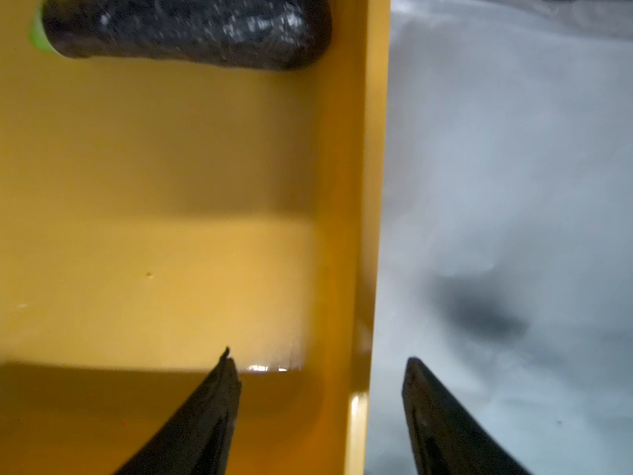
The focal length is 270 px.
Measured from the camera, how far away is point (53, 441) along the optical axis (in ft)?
0.544

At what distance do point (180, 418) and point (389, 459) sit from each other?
6.54 inches

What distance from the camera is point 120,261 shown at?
0.161m

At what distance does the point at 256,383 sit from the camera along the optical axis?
0.564 feet

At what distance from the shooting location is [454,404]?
0.233ft

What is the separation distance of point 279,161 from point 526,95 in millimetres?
142

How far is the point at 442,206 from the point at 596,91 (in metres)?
0.103

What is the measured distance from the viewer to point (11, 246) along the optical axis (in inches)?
6.31

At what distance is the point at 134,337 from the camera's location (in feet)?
0.555

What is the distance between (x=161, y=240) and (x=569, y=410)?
27.0 centimetres

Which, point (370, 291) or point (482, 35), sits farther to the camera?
point (482, 35)

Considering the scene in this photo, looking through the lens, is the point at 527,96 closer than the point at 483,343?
Yes

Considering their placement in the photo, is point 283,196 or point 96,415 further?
point 96,415

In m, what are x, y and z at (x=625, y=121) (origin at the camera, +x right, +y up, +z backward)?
(0.175, 0.061, -0.143)

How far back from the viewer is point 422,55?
141 mm

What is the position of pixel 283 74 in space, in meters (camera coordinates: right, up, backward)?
(-0.018, 0.084, -0.143)

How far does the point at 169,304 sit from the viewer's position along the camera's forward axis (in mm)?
165

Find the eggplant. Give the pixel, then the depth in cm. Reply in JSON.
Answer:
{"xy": [186, 33], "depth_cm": 11.7}
